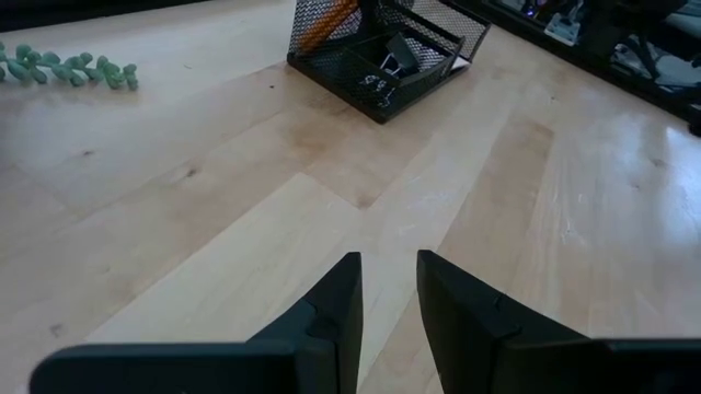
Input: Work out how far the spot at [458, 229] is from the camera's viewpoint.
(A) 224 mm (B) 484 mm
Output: A
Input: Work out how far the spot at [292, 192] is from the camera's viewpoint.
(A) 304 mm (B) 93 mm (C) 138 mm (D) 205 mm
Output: D
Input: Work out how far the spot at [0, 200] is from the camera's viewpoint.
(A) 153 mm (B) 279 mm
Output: A
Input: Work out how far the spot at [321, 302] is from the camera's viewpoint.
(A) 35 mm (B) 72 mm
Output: B
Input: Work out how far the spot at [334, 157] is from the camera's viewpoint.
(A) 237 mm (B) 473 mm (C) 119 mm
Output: A
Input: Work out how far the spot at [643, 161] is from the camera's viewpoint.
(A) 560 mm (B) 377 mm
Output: B
